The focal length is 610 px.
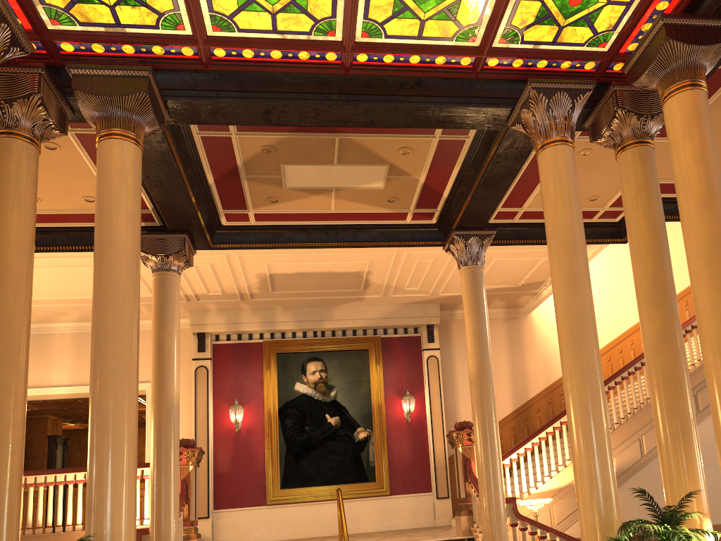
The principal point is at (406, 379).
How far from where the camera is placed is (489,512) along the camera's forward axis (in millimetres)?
8205

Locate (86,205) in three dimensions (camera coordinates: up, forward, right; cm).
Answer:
(224, 787, -417)

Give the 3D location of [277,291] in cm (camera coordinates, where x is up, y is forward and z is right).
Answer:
(171, 1192, -257)

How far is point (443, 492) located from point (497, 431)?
4.83 meters

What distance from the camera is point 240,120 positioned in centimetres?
591

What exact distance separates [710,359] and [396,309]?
29.7 feet

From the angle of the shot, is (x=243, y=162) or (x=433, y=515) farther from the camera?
(x=433, y=515)

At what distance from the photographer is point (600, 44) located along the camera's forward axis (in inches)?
224

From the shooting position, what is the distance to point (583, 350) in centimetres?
537

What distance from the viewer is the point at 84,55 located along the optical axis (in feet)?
17.4

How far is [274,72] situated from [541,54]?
8.12ft

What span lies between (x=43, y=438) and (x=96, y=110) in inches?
458

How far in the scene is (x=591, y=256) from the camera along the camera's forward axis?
1102 centimetres

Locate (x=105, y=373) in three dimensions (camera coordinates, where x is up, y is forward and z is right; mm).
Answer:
(46, 4723, -2337)

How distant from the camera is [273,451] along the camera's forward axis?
498 inches

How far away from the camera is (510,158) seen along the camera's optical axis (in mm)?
6985

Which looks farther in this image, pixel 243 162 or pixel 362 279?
pixel 362 279

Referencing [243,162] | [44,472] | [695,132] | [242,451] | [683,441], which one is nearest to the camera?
[695,132]

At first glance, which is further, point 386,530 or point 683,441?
point 386,530

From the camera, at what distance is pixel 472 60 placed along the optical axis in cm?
577

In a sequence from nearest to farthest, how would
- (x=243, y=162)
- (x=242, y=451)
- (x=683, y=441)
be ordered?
(x=683, y=441) < (x=243, y=162) < (x=242, y=451)

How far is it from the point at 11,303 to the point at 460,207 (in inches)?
216

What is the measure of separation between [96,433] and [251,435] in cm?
815
